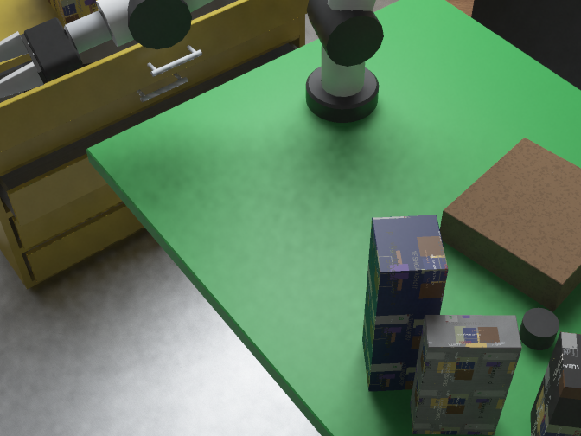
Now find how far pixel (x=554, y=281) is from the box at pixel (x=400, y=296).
0.27 m.
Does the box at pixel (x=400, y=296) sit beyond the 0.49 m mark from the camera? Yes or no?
Yes.
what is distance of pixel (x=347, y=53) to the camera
1.25 m.
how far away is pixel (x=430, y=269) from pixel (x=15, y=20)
1.18 m.
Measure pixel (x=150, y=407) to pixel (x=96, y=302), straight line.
0.31 m.
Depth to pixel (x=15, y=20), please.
1.73 m.
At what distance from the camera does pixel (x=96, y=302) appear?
2.02 m.
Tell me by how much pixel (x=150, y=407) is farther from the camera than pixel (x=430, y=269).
0.97 m.
